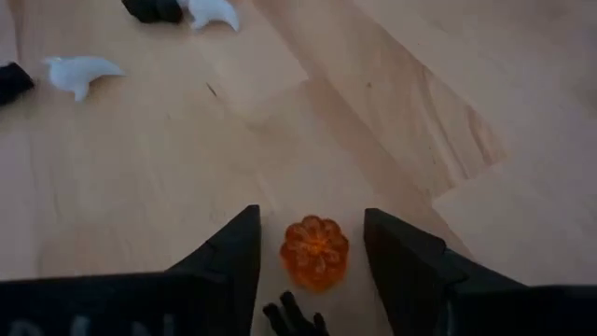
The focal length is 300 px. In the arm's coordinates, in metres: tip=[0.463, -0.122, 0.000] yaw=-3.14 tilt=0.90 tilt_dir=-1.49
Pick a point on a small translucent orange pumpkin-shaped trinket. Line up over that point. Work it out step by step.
Small translucent orange pumpkin-shaped trinket: at (313, 252)
Spot straight below the gripper: (328, 223)
Gap right in the image ≈ -0.005 m
Gap up in the image ≈ -0.011 m
Image right, in the arm's axes = (cos(yaw), sin(yaw)) = (cos(-3.14), sin(-3.14)) = (-1.000, -0.002)
Image up, in the arm's axes = (-sin(yaw), cos(yaw)) = (0.002, -1.000)
Move = gap right · image right + gap up · image up = -0.005 · (-1.000, -0.002) + (-0.011) · (0.002, -1.000) = (0.005, 0.011) m
Goal = tip + move = (0.463, -0.122) + (0.005, 0.011) = (0.468, -0.111) m
Length of the move = √(0.005² + 0.011²) = 0.012 m
Lined up already (within 0.02 m)? 0.012 < 0.02, so yes
